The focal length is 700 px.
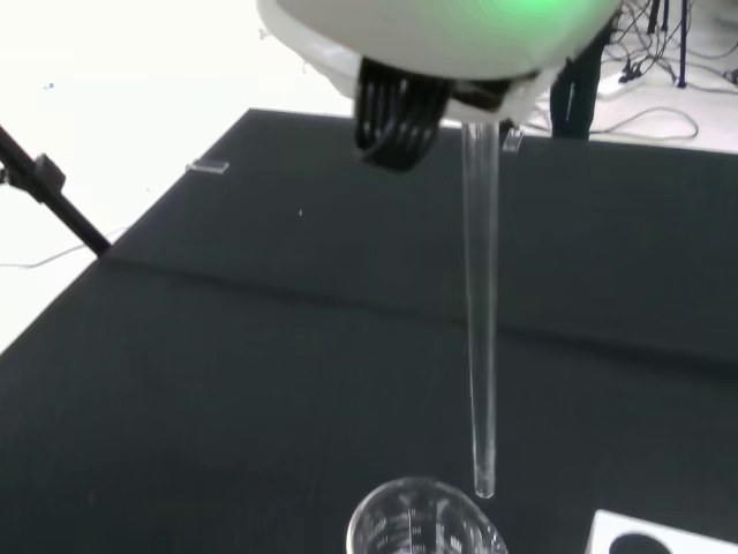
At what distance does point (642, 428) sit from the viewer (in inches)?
19.58

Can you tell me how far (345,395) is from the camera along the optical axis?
0.533 m

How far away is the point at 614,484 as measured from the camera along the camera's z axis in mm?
464

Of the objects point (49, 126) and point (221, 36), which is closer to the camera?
point (49, 126)

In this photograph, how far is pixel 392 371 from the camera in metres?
0.550

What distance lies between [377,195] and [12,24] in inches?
117.85

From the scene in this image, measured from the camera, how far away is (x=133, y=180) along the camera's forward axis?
7.194 feet

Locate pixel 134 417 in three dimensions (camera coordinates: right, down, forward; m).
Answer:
(-0.177, 0.104, 0.528)

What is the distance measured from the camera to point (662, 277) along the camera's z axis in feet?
2.041

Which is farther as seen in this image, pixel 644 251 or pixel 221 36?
pixel 221 36

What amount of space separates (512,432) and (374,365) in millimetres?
120

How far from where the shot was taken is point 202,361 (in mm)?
569

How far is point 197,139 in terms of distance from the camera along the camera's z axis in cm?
238.6

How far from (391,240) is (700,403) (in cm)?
30.6

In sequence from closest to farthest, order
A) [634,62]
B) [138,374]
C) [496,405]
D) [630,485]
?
[630,485] → [496,405] → [138,374] → [634,62]

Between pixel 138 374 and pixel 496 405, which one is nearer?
pixel 496 405

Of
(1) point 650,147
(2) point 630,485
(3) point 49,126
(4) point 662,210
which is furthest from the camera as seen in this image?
(3) point 49,126

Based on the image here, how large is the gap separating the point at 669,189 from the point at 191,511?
1.823ft

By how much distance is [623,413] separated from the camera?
1.667ft

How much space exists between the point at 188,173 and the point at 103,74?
91.99 inches

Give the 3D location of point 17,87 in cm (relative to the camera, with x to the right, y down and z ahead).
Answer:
(-139.9, -75.6, 280.9)

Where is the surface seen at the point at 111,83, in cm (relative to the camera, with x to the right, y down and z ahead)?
(-101.8, -76.0, 277.4)

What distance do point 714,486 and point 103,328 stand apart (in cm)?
48.3
